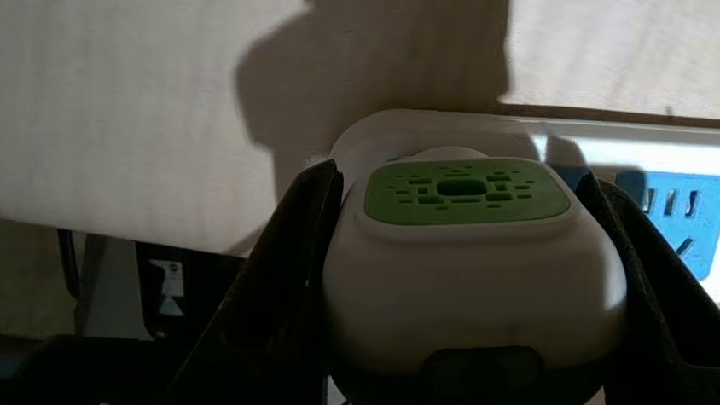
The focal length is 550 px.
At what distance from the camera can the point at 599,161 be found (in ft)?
0.536

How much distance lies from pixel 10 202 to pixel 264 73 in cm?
12.2

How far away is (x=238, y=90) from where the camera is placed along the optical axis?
0.202 meters

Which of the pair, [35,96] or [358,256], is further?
[35,96]

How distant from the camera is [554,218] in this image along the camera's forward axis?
0.278 feet

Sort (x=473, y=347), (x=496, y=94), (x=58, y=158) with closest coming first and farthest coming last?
(x=473, y=347)
(x=496, y=94)
(x=58, y=158)

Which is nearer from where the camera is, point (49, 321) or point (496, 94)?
point (496, 94)

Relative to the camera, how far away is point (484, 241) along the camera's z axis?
8.2 centimetres

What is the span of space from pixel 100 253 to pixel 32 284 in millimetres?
496

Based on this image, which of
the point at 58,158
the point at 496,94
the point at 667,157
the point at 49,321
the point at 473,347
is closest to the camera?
the point at 473,347

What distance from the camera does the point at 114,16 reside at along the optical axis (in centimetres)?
20.0

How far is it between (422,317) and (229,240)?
0.157 metres

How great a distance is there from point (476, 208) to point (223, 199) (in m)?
0.147

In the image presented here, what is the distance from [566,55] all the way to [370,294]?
137 mm

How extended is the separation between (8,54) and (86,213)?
0.064 m

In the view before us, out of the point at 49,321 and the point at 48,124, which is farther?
the point at 49,321

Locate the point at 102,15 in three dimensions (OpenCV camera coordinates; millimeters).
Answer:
(-89, -65, 201)

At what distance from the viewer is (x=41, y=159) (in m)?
0.226

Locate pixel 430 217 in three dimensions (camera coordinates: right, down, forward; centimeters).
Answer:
(1.2, 0.2, 8.7)

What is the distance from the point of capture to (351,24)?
188 millimetres

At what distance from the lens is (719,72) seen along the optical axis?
0.571 ft

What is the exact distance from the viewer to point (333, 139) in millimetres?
203

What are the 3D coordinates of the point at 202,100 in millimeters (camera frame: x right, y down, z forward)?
(-56, -37, 205)
